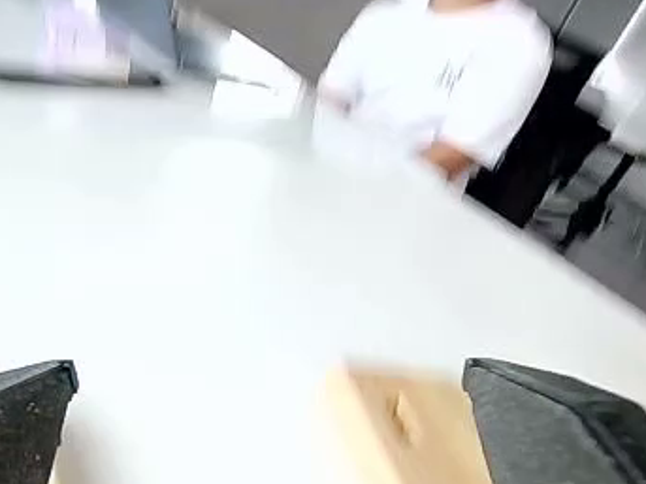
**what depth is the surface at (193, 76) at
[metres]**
About 0.823 metres from the camera.

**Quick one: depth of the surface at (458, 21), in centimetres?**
122.8 centimetres from the camera.

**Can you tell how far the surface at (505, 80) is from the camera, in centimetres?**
Somewhere near 118.1 centimetres.

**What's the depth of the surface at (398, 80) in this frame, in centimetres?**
128.5 centimetres, roughly.

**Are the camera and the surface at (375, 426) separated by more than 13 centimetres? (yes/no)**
Yes.

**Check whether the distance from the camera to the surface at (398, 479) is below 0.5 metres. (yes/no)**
Yes.

